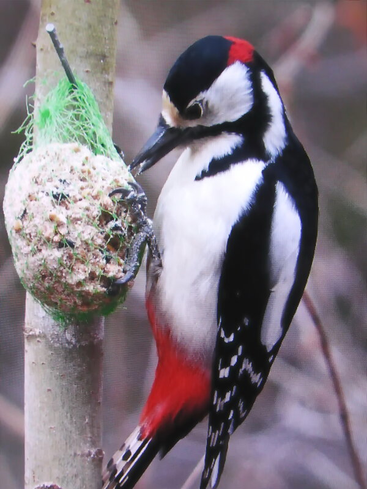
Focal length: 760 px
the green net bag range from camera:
303 millimeters
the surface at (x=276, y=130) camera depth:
349 millimeters
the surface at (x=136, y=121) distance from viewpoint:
364 millimeters
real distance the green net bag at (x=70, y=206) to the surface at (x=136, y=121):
79 millimeters
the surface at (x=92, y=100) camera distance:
330 millimeters
